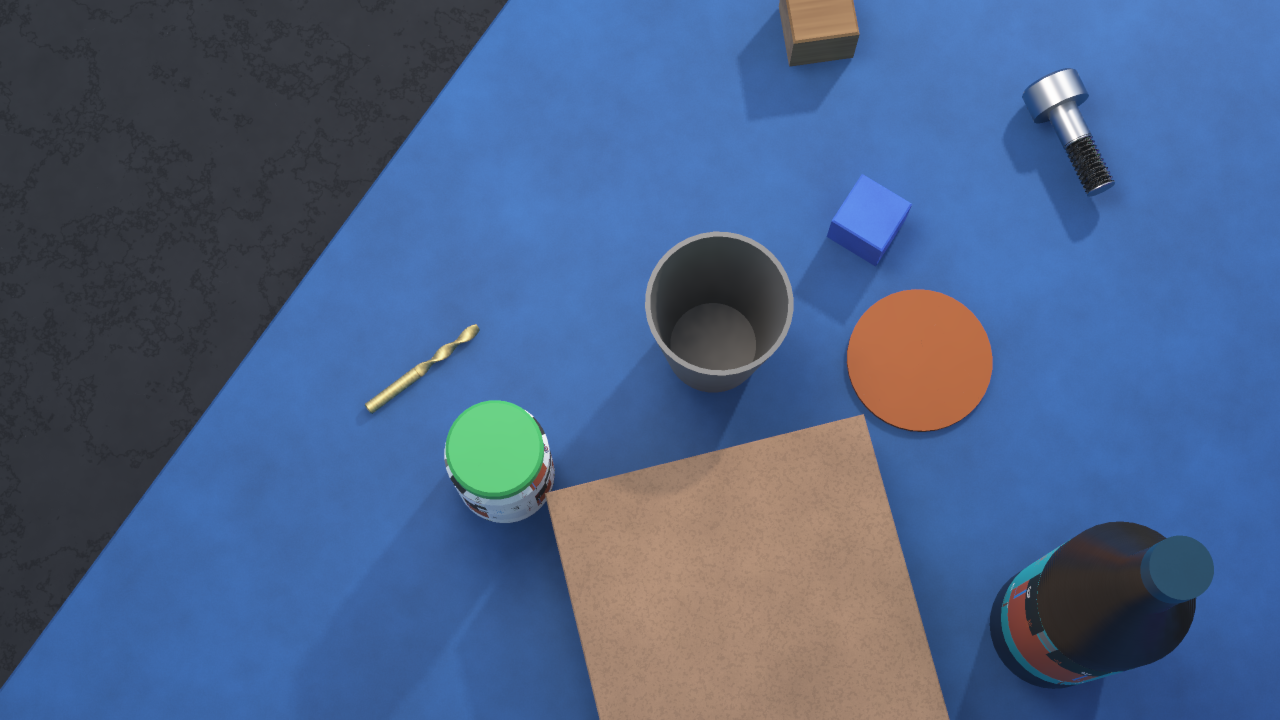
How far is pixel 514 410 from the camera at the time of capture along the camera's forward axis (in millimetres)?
1142

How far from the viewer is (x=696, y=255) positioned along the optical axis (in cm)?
117.4

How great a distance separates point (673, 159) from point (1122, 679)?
1.409ft

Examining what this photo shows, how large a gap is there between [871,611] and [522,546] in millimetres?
222

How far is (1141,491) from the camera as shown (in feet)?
4.034

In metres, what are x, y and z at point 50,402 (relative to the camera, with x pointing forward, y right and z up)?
(2.174, -0.648, -0.047)

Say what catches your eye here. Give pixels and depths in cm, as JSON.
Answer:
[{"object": "block", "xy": [868, 220], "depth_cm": 123.1}, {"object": "bottle", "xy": [1099, 605], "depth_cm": 99.4}]

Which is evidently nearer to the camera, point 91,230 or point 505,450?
point 505,450

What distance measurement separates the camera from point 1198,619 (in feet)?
3.976

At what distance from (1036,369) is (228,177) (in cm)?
123.4

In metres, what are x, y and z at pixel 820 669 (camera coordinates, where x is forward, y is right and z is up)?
(1.143, 0.104, -0.179)

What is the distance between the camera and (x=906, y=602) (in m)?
1.152

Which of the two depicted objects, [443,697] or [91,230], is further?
[91,230]

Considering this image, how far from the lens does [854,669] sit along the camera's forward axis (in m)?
1.143

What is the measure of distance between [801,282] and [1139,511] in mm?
254

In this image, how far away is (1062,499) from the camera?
1.229 m

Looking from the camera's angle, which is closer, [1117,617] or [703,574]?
[1117,617]

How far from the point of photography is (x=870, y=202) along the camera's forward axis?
123.3cm
